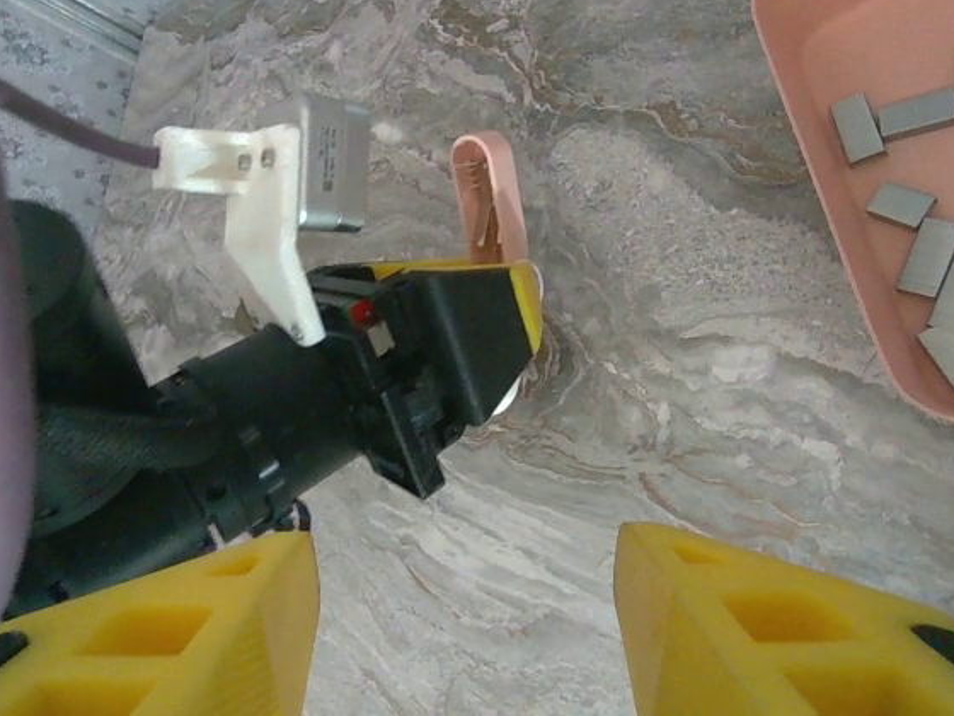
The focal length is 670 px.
<question>Determine the axial distance between the fingertips and the salmon plastic tray at x=871, y=7.</question>
<answer>Around 8.6 inches</answer>
<question>The salmon plastic tray at x=871, y=7 relative to the end effector axis, up/down, as seen from the wrist camera?</question>
<answer>2.7 inches up</answer>
<question>Before grasping the salmon plastic tray at x=871, y=7, does the gripper need to go left? Answer yes or no.</question>
<answer>No</answer>
